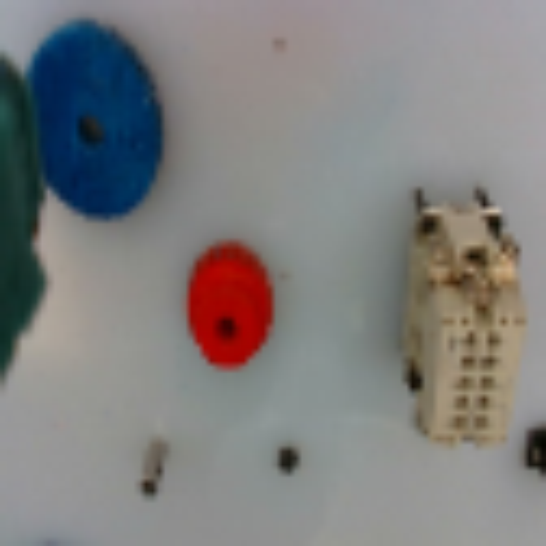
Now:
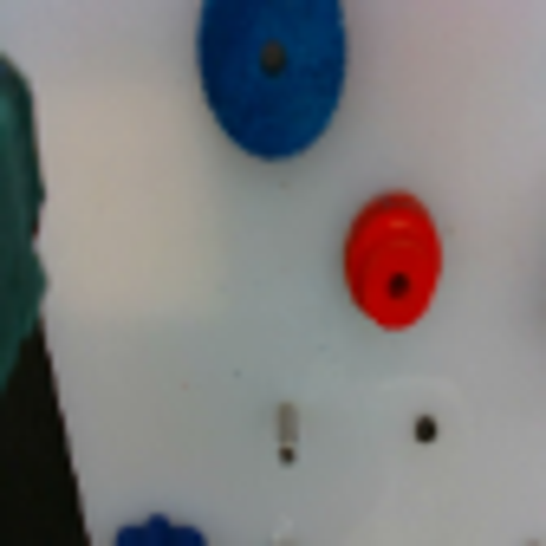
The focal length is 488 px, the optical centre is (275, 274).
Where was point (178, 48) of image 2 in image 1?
out of view
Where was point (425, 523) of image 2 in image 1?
[501, 518]
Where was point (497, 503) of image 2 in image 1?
out of view
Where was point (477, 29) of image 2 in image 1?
out of view
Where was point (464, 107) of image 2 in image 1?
out of view
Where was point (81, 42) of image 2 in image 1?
out of view
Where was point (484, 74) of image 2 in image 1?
out of view
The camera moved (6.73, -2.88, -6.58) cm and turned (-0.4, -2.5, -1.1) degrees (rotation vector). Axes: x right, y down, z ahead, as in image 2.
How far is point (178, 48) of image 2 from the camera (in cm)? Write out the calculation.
Match in image 1: out of view, so can't triangulate
Estimated depth ~ 34.2 cm
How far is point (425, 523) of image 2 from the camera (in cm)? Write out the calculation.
Match in image 1: (501, 518)
Lens distortion: too large to triangulate
Estimated depth ~ 46.0 cm
